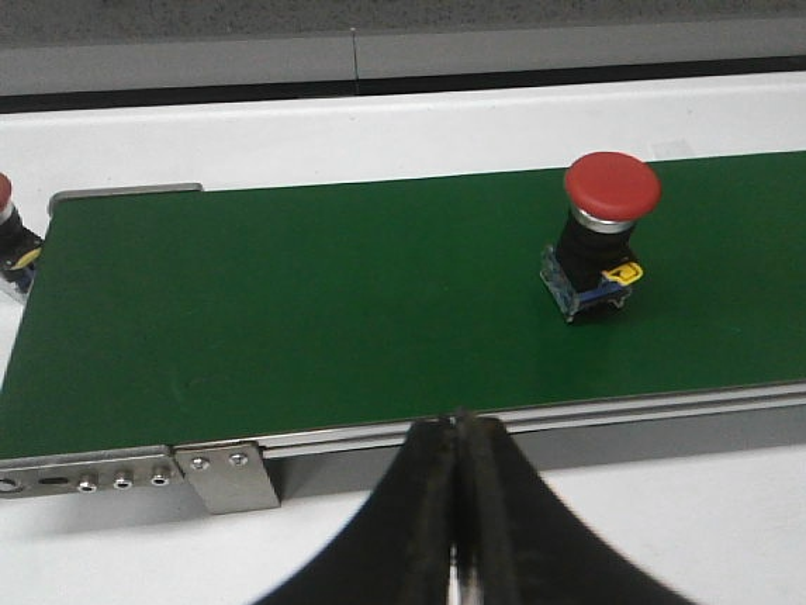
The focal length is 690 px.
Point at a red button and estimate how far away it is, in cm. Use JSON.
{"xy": [611, 186], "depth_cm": 27.6}
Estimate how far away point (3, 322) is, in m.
0.40
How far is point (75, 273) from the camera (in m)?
0.34
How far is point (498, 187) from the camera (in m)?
0.38
